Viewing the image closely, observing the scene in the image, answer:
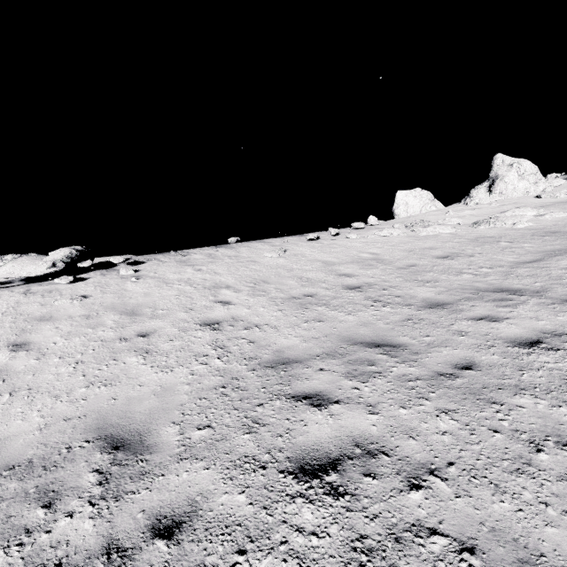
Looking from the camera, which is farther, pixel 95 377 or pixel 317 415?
pixel 95 377

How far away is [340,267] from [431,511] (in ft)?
26.3

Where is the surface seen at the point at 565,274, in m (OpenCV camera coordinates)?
(7.09, -0.23, 7.12)

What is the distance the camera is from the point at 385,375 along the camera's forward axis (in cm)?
416

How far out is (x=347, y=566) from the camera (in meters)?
1.98

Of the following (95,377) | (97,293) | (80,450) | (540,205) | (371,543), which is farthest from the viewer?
(540,205)

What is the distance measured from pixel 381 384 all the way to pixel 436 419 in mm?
833

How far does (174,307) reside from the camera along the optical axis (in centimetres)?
714

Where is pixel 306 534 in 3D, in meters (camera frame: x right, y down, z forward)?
(0.18, 1.95, 2.20)

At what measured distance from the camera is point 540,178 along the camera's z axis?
622 inches

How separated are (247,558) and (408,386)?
2.70 metres

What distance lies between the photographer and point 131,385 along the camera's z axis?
451 cm

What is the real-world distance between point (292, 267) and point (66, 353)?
22.9 ft

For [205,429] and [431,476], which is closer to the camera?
[431,476]

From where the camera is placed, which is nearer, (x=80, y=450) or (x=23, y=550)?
(x=23, y=550)

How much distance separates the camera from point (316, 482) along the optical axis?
262 centimetres

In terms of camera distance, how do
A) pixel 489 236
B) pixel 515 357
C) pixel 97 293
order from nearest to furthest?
pixel 515 357 → pixel 97 293 → pixel 489 236

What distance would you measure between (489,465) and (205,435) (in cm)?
290

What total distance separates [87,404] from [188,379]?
1420mm

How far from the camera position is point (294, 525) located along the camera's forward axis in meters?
2.27

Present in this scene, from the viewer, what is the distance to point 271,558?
2.07 metres

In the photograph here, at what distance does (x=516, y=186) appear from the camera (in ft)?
51.9

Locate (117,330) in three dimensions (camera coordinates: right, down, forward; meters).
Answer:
(-3.59, 1.02, 6.12)
